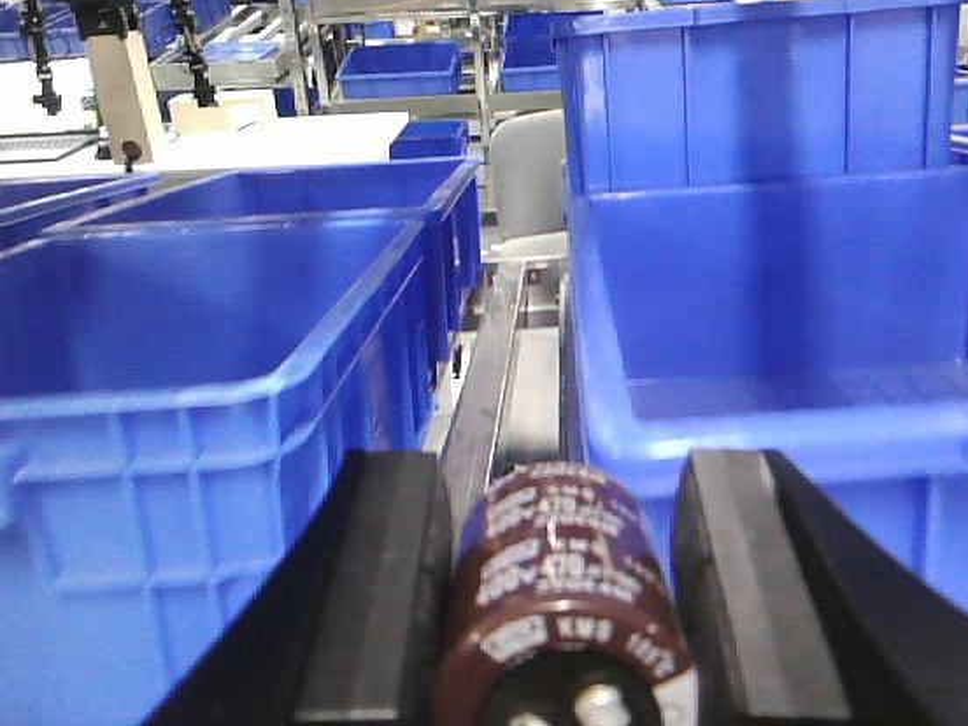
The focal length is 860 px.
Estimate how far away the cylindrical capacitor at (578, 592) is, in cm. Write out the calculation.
Actual span ≈ 2.6 cm
Edges: (453, 592), (669, 592)
Apparent span = 669 − 453 = 216 px
Depth = focal length × actual span ÷ apparent span = 860 × 2.6 ÷ 216 = 10.4 cm
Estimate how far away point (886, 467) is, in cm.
27.2
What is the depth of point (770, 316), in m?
0.703
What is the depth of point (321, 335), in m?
0.397
